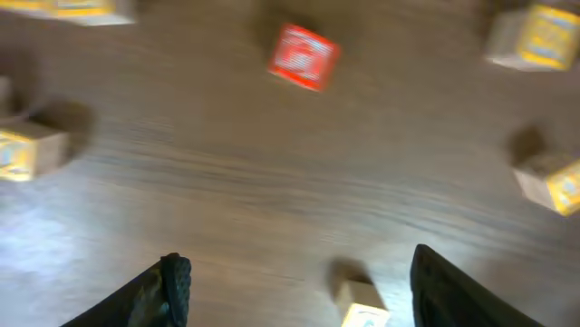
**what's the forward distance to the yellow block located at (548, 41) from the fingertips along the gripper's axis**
The yellow block located at (548, 41) is 13.1 cm ahead.

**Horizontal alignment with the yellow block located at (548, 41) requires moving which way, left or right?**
Right.

